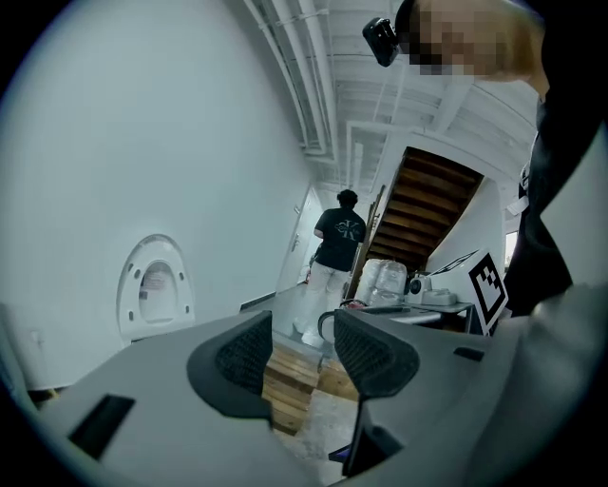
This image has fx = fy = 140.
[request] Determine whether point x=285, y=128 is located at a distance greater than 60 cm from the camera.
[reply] yes
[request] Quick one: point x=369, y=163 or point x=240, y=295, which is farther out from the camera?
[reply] point x=369, y=163
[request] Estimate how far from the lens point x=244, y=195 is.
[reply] roughly 117 cm
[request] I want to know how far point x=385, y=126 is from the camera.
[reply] roughly 116 cm
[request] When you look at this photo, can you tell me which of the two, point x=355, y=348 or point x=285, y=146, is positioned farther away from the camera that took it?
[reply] point x=285, y=146
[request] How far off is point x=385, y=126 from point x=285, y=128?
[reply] roughly 109 cm
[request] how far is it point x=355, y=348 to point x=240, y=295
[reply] roughly 165 cm
